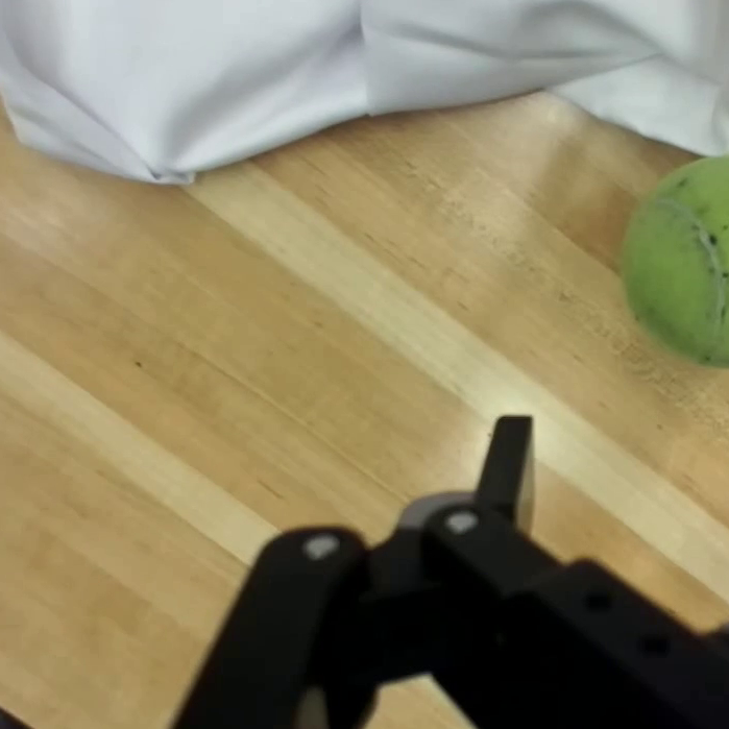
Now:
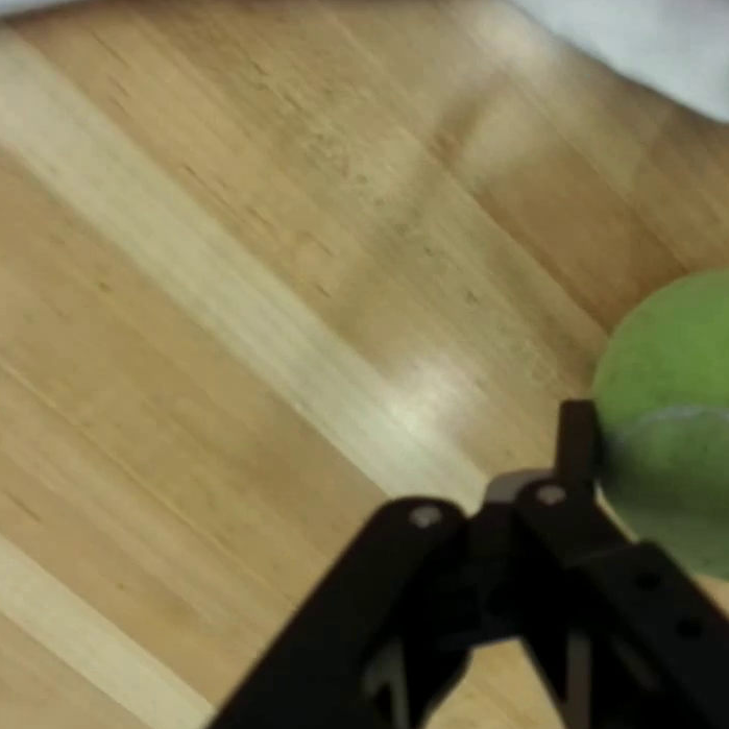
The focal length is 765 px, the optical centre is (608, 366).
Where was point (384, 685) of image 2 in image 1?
on the gripper
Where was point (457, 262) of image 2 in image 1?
[551, 274]
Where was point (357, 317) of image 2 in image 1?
[487, 321]
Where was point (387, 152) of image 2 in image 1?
[498, 208]
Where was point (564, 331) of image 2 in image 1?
[629, 311]
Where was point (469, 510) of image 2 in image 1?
[578, 449]
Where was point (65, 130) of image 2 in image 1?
[289, 224]
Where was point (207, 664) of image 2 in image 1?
hidden
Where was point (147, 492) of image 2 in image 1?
[353, 466]
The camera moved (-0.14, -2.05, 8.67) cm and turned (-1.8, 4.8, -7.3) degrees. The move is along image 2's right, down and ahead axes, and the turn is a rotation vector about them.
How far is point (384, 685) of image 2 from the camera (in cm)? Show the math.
Same point in image 1: it moves with the camera, so can't triangulate
Depth ~ 8.5 cm
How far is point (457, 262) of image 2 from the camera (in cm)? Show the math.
Same point in image 1: (551, 274)
Lens distortion: small
With the camera's turn undone = (551, 274) rotated by (1.8, -4.8, 7.3) degrees = (500, 238)
Parallax in x = 500 - 457 = 43 px
Pixels from centre = 500 - 608 = -108 px
Depth = (focal length * move right - pixels from centre * move ahead) / parallax = (765 * (-0.14) - (-108) * 8.67) / 43 = (-107.1 - (-936.36)) / 43 = 829.26 / 43 = 19.3 cm
